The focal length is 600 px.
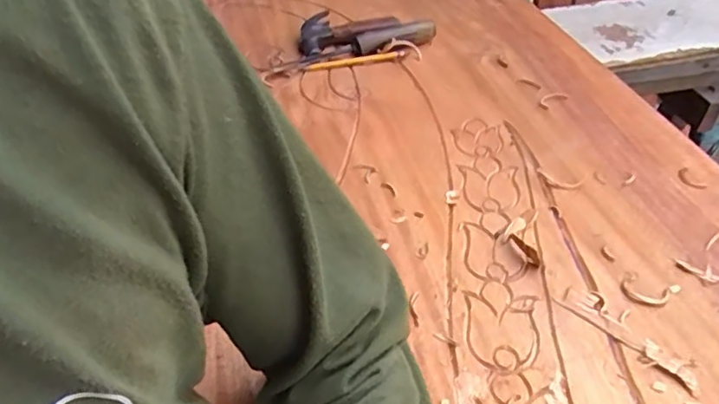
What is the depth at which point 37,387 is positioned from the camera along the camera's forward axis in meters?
0.205

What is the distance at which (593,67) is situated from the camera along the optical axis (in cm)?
81.8

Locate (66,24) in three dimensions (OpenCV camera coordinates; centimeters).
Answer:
(-9.6, -5.8, 19.6)

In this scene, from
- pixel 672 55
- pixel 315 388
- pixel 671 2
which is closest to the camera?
pixel 315 388

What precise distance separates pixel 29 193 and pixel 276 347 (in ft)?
0.598

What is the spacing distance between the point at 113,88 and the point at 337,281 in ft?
0.580

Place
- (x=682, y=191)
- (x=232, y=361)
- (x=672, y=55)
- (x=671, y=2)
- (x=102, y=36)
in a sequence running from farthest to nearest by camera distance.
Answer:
(x=671, y=2) > (x=672, y=55) > (x=682, y=191) > (x=232, y=361) > (x=102, y=36)

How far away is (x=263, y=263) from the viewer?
0.997 ft

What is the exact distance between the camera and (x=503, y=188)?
0.643 m

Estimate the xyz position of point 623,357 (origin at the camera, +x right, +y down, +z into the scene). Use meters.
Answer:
(0.216, 0.127, 0.489)

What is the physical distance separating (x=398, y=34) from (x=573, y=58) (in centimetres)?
24.7

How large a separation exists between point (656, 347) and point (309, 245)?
1.121ft

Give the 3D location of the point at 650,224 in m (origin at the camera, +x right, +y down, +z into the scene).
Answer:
(0.294, 0.023, 0.602)

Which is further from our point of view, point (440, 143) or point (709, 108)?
point (709, 108)

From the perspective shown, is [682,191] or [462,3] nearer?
[682,191]

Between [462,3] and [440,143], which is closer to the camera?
[440,143]

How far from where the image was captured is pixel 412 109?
2.456 feet

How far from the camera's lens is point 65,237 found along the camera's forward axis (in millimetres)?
203

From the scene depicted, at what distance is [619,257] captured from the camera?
56.8cm

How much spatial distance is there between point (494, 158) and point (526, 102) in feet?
0.389

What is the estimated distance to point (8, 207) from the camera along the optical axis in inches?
7.49

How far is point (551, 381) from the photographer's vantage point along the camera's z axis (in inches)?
18.67

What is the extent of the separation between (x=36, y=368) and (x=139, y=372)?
46mm
